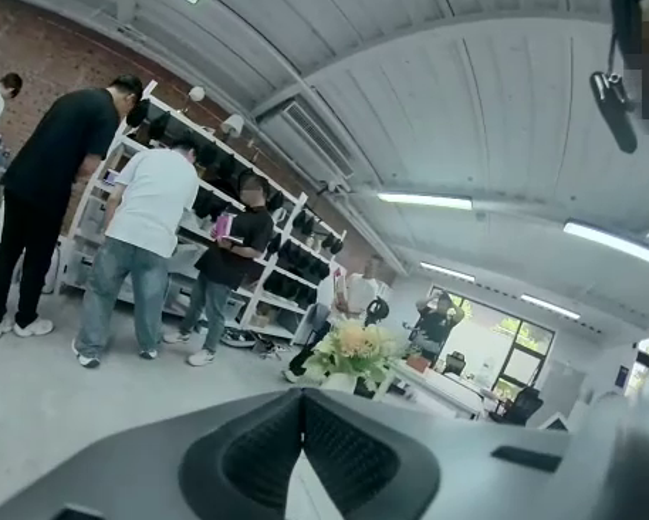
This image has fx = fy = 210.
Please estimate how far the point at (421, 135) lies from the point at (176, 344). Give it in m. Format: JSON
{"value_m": 3.16}
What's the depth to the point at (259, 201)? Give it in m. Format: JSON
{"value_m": 1.63}
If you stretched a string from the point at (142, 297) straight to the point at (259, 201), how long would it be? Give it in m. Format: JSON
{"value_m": 1.10}
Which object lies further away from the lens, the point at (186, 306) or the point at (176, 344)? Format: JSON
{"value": "point at (186, 306)"}
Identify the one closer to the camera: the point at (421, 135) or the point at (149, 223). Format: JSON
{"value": "point at (149, 223)"}
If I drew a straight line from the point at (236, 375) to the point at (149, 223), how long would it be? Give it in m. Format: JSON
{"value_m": 1.40}
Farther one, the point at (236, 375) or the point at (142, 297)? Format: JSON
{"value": "point at (236, 375)"}
